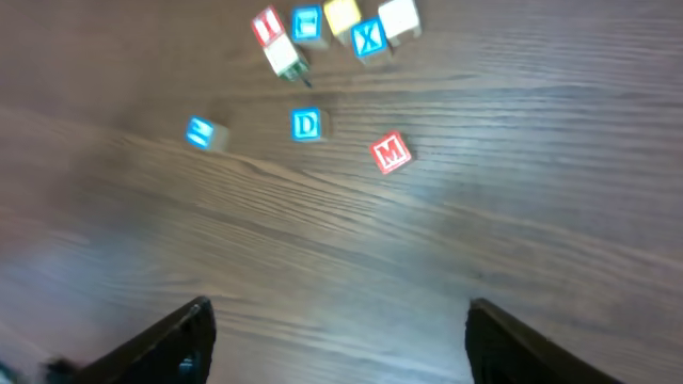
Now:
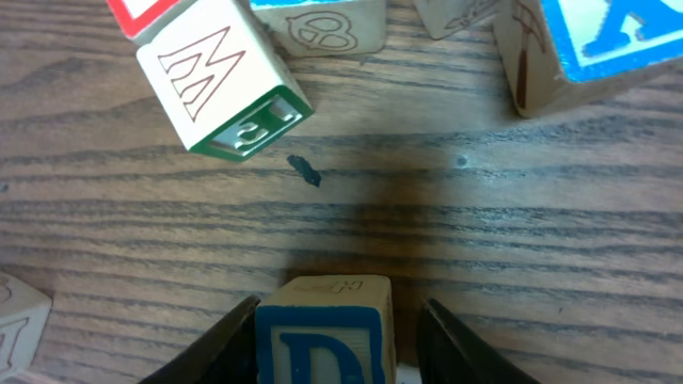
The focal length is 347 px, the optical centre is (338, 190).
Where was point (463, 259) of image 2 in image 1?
[352, 107]
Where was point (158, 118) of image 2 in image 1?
[268, 68]
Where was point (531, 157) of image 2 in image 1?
[370, 78]
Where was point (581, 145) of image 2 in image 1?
[382, 75]
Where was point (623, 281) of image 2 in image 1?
[390, 111]
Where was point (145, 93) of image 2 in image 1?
[264, 60]
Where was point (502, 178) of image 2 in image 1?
[362, 84]
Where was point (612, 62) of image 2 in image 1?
[367, 53]
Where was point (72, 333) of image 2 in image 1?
[239, 137]
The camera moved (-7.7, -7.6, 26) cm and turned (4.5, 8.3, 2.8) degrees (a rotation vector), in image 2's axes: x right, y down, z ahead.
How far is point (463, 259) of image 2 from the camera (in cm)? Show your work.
Match in image 1: (352, 107)
Lens distortion: small
Without the rotation = (352, 107) rotated by (-4.5, -8.3, -2.8) degrees = (298, 136)
Shift in x = 298 - 463 = -165 px
Pixels from centre = 298 - 338 = -40 px
Depth = (focal length * move right - pixels from centre * move ahead) / shift = (347 * (-7.7) - (-40) * 26) / (-165) = (-2671.9 - (-1040)) / (-165) = -1631.9 / (-165) = 9.9 cm
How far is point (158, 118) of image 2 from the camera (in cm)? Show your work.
Match in image 1: (268, 68)
Lens distortion: small
Without the rotation = (268, 68) rotated by (-4.5, -8.3, -2.8) degrees = (211, 98)
Shift in x = 211 - 158 = 53 px
Pixels from centre = 211 - 338 = -127 px
Depth = (focal length * move right - pixels from centre * move ahead) / shift = (347 * (-7.7) - (-127) * 26) / 53 = (-2671.9 - (-3302)) / 53 = 630.1 / 53 = 11.9 cm
